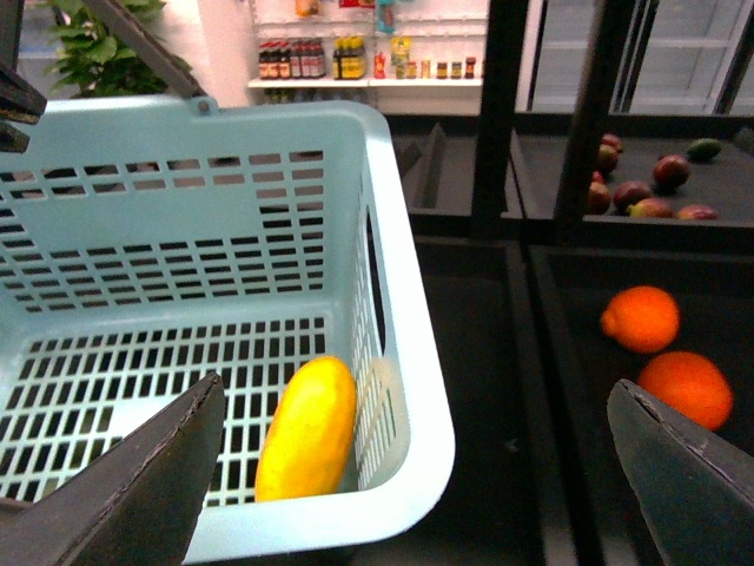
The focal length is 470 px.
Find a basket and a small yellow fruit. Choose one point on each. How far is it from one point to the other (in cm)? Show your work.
Basket: pixel (184, 238), depth ~ 38.4 cm
Small yellow fruit: pixel (310, 436), depth ~ 27.9 cm
Difference across the image ~ 17.5 cm
Depth difference = 38.4 - 27.9 = 10.5 cm
Distance = sqrt(difference across the image**2 + depth difference**2) = sqrt(17.5**2 + 10.5**2) = 20.4 cm
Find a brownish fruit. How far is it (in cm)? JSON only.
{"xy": [621, 199], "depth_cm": 100.3}
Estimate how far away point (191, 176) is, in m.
0.346
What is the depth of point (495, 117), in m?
0.655
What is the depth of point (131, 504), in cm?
6.8
